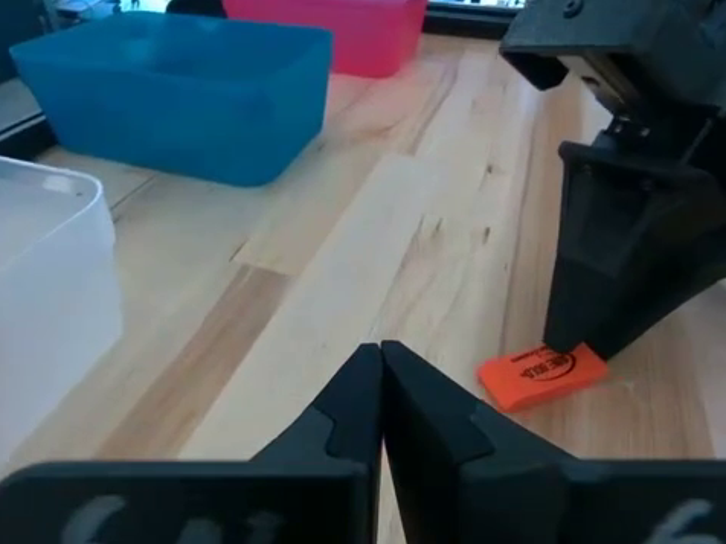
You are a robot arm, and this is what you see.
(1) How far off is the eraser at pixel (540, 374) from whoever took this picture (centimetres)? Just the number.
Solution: 19.7
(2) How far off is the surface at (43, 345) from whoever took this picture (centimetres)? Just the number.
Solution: 16.2
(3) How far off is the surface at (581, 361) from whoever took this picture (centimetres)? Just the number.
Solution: 20.1
